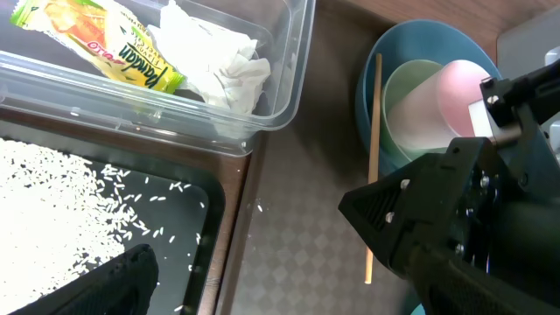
Q: Check the wrist cam and decide if the hand goes up or down to aim at the small pale blue bowl at (426, 39). Answer in a sentence.
A: Pointing the TCP at the small pale blue bowl at (426, 39) means moving it in the image up.
Q: Looking at the image, is the small pale blue bowl at (426, 39) situated on the gripper's left or right? Answer in a sentence.
A: With respect to the fingers, the small pale blue bowl at (426, 39) is located on the right.
Q: What distance along the pointing axis separates the jaws from the small pale blue bowl at (426, 39)? A rough figure will do. Answer in a sentence.
A: The approach-axis offset between the TCP and the small pale blue bowl at (426, 39) is 0.29 meters.
